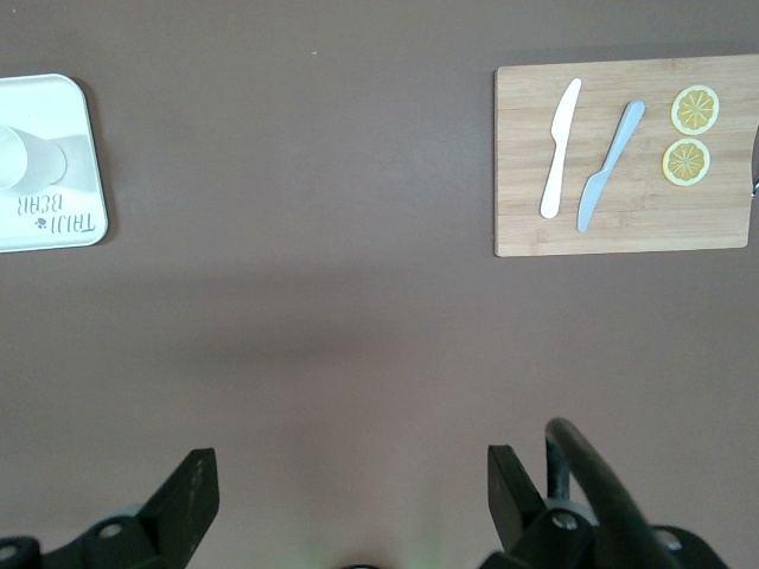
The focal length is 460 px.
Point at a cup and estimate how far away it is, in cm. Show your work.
Location: (32, 162)
Endpoints: (33, 135), (33, 190)
Size in the image = 190 − 135 = 55 px
Physical size ≈ 6.8 cm
Depth = focal length × physical size / size in the image = 460 × 6.8 / 55 = 56.9 cm
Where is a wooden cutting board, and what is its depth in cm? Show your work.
Location: (644, 212)
Endpoints: (623, 62), (631, 250)
Size in the image = √((631 − 623)² + (250 − 62)²) = 188 px
Physical size ≈ 23.7 cm
Depth = focal length × physical size / size in the image = 460 × 23.7 / 188 = 58.0 cm
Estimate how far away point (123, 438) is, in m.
0.677
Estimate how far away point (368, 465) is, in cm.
67.6
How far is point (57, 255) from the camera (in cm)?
63.3
